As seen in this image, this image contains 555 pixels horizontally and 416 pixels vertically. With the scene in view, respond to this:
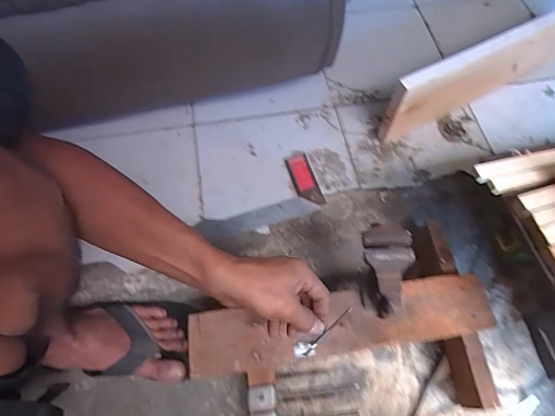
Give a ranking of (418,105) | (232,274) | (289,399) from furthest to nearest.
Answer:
(418,105)
(289,399)
(232,274)

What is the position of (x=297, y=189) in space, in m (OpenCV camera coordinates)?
(0.040, -0.035, 0.699)

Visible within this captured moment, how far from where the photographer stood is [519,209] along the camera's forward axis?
410 millimetres

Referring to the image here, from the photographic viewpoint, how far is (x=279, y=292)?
0.375 m

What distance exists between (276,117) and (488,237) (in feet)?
1.555

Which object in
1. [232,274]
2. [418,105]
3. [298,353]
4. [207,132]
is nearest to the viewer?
[232,274]

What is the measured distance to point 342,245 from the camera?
2.166 ft

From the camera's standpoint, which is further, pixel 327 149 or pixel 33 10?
pixel 327 149

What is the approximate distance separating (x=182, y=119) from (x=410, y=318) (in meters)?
0.578

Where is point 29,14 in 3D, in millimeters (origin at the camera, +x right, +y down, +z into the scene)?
(-316, -249, 508)

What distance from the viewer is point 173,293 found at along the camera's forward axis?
0.634 meters

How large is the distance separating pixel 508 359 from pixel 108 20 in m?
0.779

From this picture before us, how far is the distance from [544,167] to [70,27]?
652 mm

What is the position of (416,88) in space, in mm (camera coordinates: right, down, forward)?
(246, -210, 631)

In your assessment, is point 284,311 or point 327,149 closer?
point 284,311

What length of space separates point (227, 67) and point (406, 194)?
15.74 inches

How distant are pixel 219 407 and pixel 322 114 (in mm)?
565

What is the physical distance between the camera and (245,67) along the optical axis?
0.650 m

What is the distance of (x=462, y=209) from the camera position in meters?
0.671

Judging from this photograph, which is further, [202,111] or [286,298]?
[202,111]

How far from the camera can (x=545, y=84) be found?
801 millimetres

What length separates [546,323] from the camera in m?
0.525

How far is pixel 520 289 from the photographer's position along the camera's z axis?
23.67 inches
